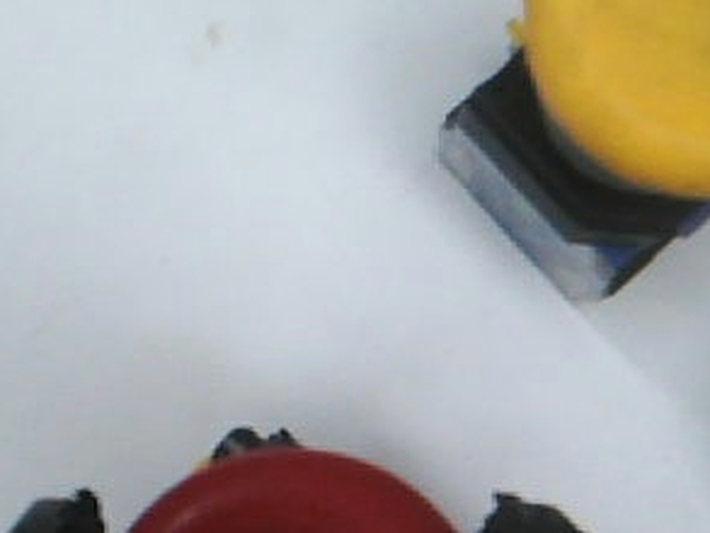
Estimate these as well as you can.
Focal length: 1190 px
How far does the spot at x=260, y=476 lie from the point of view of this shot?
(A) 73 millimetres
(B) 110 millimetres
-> B
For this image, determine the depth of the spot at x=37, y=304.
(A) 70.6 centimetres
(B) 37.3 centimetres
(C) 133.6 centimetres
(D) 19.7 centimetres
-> D
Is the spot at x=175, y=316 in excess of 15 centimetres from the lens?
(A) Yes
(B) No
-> A
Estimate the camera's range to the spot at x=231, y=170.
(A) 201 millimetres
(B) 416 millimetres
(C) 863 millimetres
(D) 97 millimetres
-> A
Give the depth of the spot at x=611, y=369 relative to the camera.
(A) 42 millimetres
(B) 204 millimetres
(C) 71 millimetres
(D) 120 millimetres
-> B
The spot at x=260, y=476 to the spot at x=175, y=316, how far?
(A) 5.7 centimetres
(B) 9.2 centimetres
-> B
